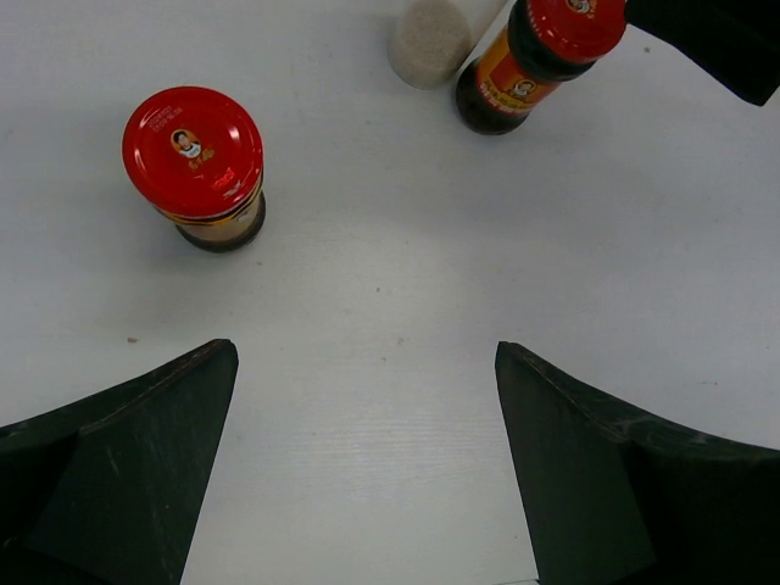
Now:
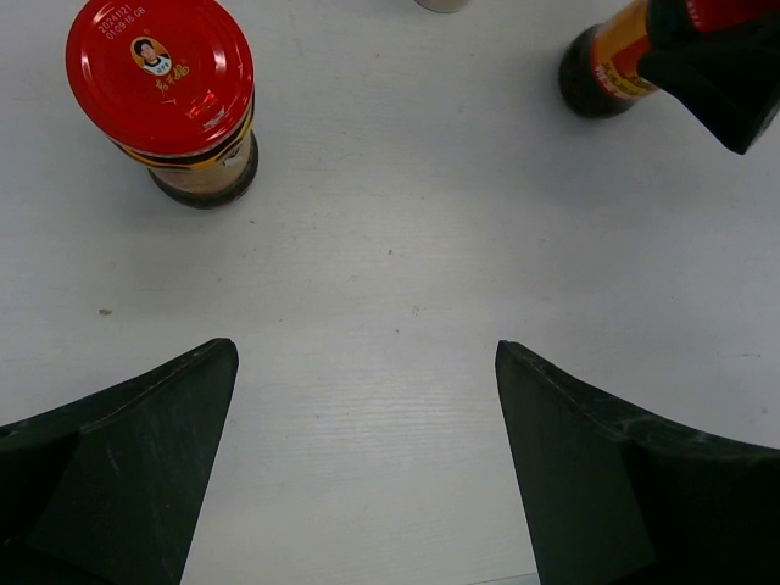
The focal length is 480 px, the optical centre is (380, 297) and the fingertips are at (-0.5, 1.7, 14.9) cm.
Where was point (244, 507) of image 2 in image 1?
[245, 515]
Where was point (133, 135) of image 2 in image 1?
[170, 203]
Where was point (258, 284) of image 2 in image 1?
[263, 317]
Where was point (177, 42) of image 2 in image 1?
[205, 132]
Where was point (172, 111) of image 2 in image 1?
[200, 184]
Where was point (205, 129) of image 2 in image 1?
[225, 197]
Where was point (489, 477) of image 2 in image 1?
[467, 491]
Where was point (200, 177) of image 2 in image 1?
[218, 229]
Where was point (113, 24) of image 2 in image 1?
[158, 121]
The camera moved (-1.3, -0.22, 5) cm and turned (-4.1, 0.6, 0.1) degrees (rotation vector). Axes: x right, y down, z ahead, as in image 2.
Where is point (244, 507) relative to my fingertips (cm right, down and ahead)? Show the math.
Same point in image 1: (245, 515)
Lens distortion: small
Without the rotation = (245, 515) rotated by (4.1, -0.6, -0.1) degrees = (244, 476)
Shift in y = 476 − 507 = -31 px
Pixels from centre = 476 − 297 = 179 px
Depth = (focal length × move down − pixels from centre × move ahead) / shift = (480 × (-0.22) − 179 × 5) / (-31) = (-105.6 − 895) / (-31) = -1000.6 / (-31) = 32.3 cm
Right of the camera ≈ -9.3 cm
Down from the camera ≈ 14.3 cm
From the fingertips = (right, down, depth) − fingertips = (-9.3, 14.3, 32.3) − (-0.5, 1.7, 14.9) = (-8.8, 12.6, 17.4) cm
Between the fingers? no
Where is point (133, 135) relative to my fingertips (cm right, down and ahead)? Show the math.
Same point in image 1: (170, 203)
Lens distortion: small
Without the rotation = (170, 203) rotated by (4.1, -0.6, -0.1) degrees = (160, 167)
Shift in y = 167 − 135 = 32 px
Pixels from centre = 167 − 297 = -130 px
Depth = (focal length × move down − pixels from centre × move ahead) / shift = (480 × (-0.22) − (-130) × 5) / 32 = (-105.6 − (-650)) / 32 = 544.4 / 32 = 17.0 cm
Right of the camera ≈ -8.9 cm
Down from the camera ≈ -5.8 cm
From the fingertips = (right, down, depth) − fingertips = (-8.9, -5.8, 17.0) − (-0.5, 1.7, 14.9) = (-8.4, -7.5, 2.1) cm
Between the fingers? no
